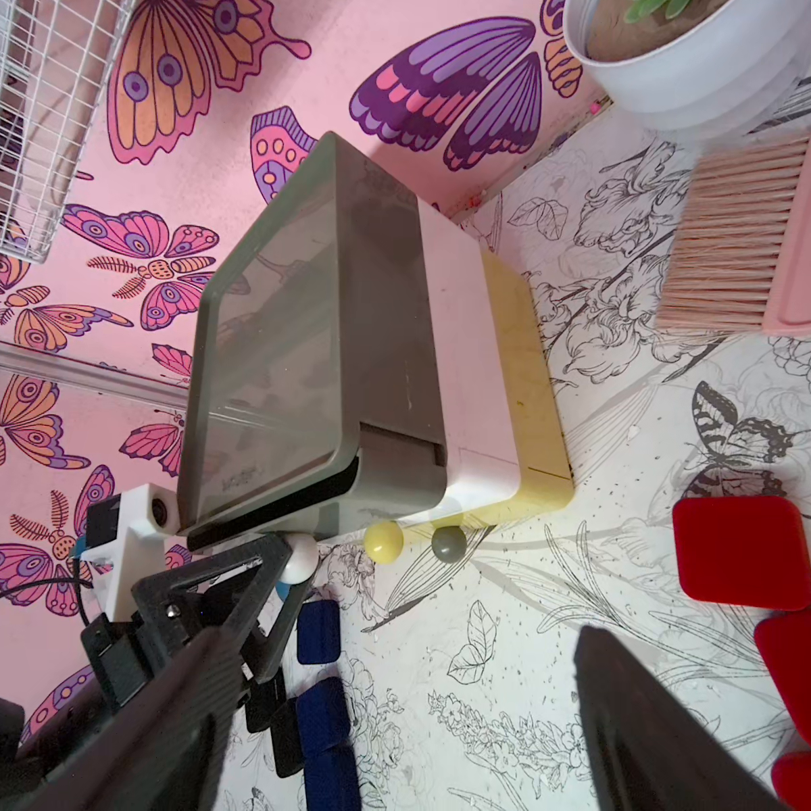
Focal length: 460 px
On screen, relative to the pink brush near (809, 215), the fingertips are lower.
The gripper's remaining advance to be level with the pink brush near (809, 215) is 22 centimeters.
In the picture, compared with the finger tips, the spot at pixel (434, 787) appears lower.
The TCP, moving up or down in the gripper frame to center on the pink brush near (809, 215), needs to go 6 centimeters up.
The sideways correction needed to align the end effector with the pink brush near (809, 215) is 24 centimeters right.
